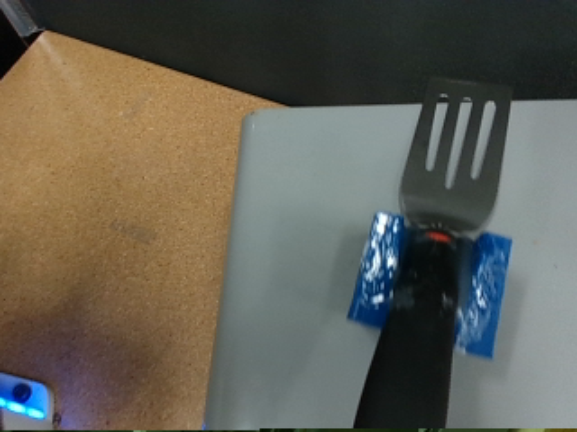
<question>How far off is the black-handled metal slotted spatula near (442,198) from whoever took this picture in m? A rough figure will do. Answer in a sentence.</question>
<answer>From the look of it, the black-handled metal slotted spatula near (442,198) is 0.25 m from the camera.</answer>
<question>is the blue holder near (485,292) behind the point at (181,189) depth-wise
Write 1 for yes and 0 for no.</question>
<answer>0</answer>
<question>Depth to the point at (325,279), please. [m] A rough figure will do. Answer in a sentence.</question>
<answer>The range from the camera to the point at (325,279) is 0.24 m.</answer>
